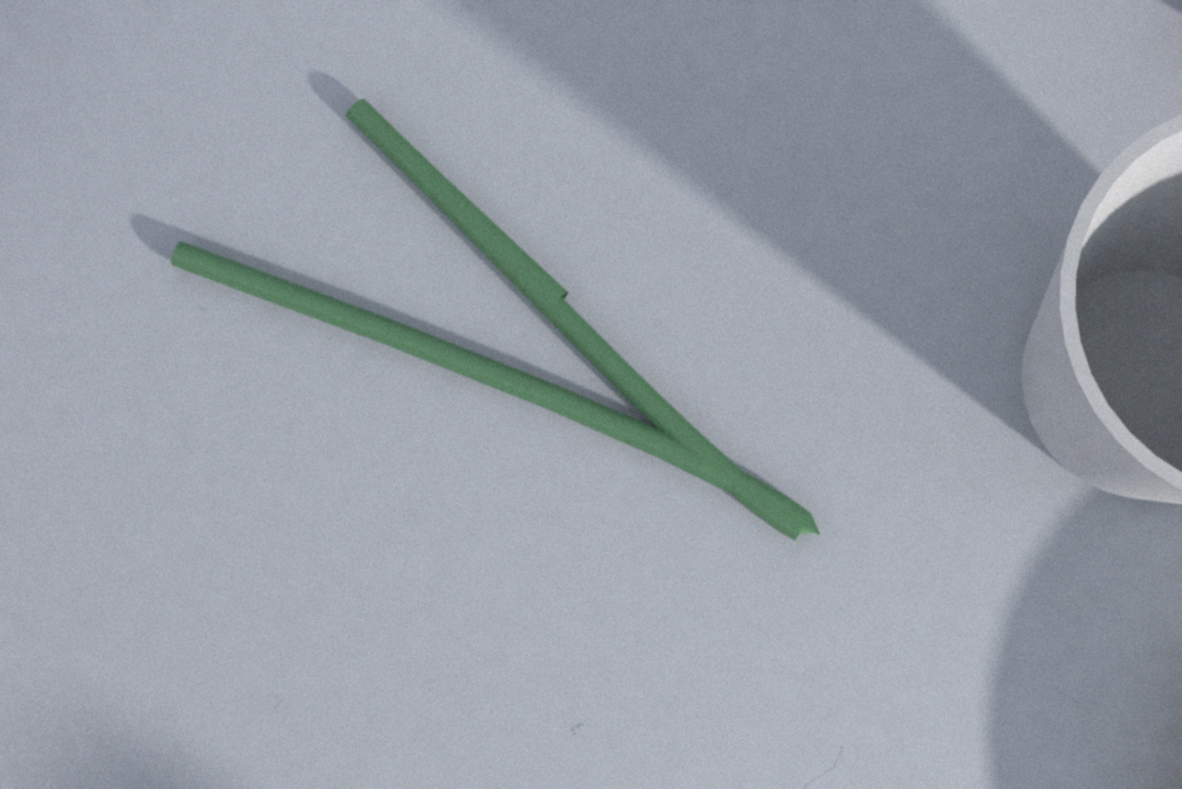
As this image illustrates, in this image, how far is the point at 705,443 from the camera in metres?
0.457

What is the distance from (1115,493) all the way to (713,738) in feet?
0.363

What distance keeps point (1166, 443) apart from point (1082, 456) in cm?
4.5

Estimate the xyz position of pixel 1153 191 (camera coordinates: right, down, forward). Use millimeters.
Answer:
(120, -43, 414)

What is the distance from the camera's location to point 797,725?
0.453 metres

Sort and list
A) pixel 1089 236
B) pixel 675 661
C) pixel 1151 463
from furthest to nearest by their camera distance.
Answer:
pixel 675 661 > pixel 1089 236 > pixel 1151 463

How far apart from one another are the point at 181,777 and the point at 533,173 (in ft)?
0.544

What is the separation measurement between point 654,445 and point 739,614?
0.045m

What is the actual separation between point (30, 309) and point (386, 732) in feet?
0.437

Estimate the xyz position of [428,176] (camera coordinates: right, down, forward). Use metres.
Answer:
(-0.039, -0.053, 0.467)

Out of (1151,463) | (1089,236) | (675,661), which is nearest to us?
(1151,463)

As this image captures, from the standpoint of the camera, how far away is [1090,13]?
0.480 meters

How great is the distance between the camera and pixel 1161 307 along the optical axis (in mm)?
464

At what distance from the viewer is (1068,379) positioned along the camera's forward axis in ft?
1.261

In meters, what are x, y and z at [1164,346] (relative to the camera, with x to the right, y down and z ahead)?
(0.137, -0.011, 0.463)

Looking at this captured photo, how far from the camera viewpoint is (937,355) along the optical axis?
0.467 m

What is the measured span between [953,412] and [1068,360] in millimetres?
88

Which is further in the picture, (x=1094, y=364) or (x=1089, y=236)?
(x=1094, y=364)

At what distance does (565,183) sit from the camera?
473mm

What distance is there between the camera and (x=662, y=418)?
45.8 cm

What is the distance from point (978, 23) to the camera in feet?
1.573

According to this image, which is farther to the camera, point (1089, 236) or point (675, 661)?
point (675, 661)
